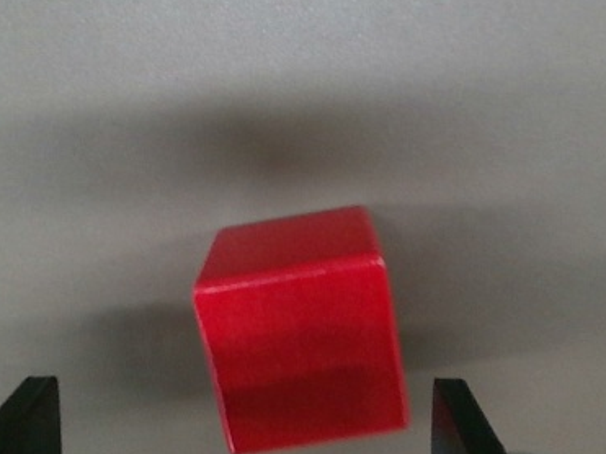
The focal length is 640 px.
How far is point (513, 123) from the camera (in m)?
0.197
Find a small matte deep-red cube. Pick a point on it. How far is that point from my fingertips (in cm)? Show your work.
Where the fingertips would meet: pixel (247, 393), depth ≈ 16.4 cm
Small matte deep-red cube: pixel (294, 314), depth ≈ 15.9 cm
Forward = object depth - fingertip depth = 15.9 - 16.4 = -0.5 cm
Right of the fingertips ≈ 1.2 cm
Down from the fingertips ≈ -2.2 cm
Total distance = √(forward² + right² + down²) = √((-0.5)² + 1.2² + (-2.2)²) = 2.6 cm
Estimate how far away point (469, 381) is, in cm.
21.3
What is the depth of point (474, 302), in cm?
20.8
